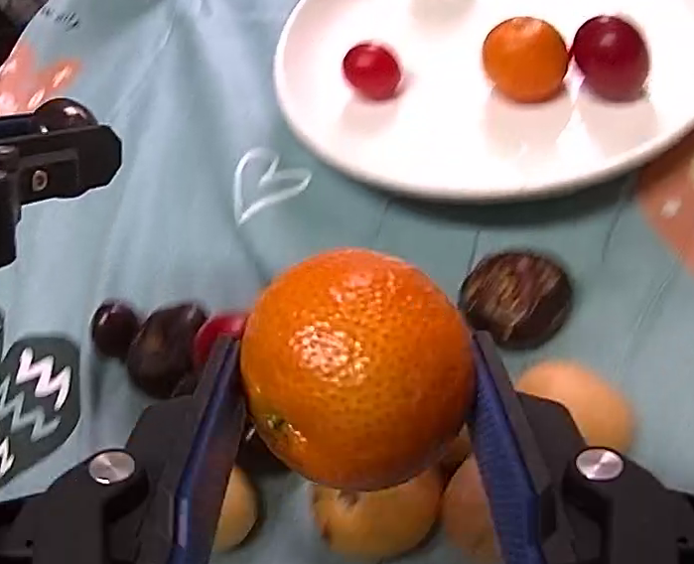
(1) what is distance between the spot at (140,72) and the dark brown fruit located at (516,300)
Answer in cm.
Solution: Around 34.9 cm.
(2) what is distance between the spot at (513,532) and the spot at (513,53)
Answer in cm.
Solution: Around 24.0 cm.
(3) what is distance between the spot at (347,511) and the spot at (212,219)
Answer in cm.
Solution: Around 18.3 cm.
